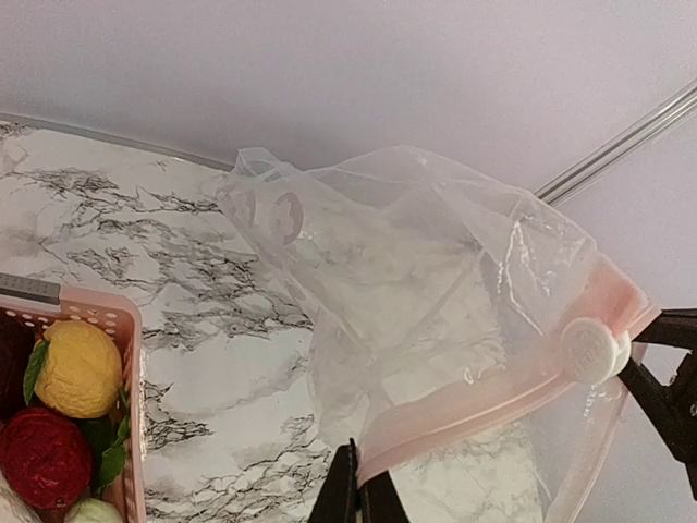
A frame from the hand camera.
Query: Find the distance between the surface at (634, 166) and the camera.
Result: 532 millimeters
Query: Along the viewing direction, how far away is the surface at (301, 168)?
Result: 515 millimeters
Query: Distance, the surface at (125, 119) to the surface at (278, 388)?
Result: 367 millimeters
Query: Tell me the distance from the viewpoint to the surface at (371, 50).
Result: 371 millimeters
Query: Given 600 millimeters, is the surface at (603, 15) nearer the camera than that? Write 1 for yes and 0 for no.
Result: 1
